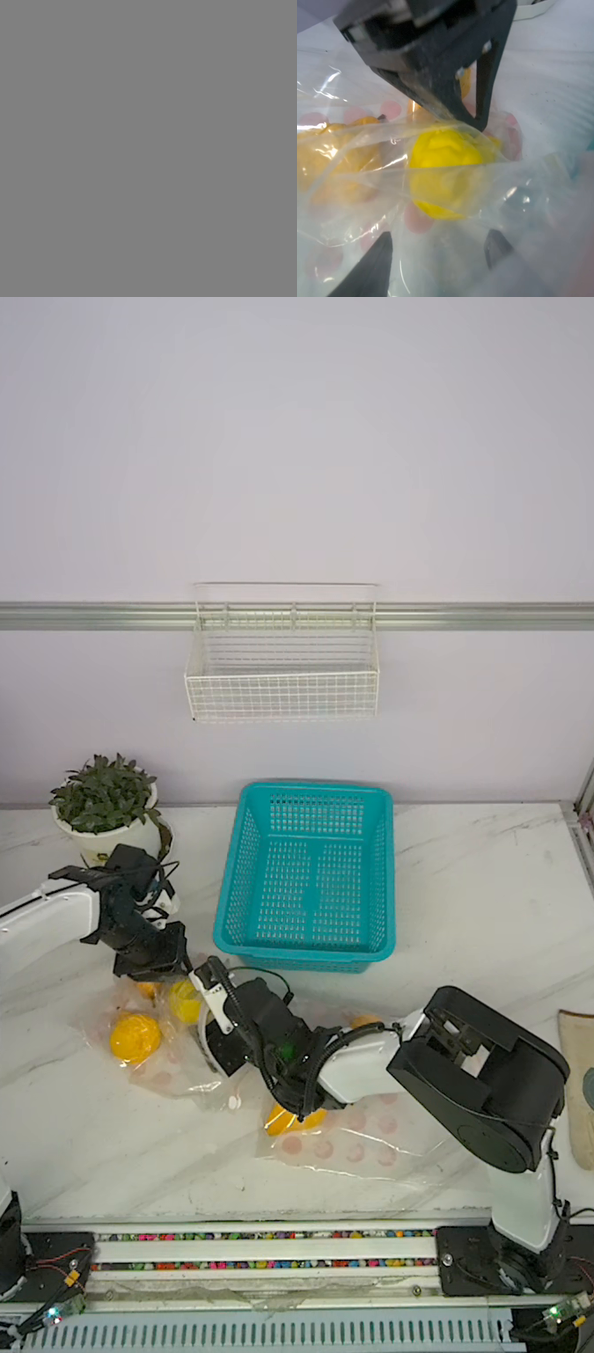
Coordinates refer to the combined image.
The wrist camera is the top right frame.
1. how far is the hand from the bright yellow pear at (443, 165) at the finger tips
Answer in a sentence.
The bright yellow pear at (443, 165) is 1.6 inches away.
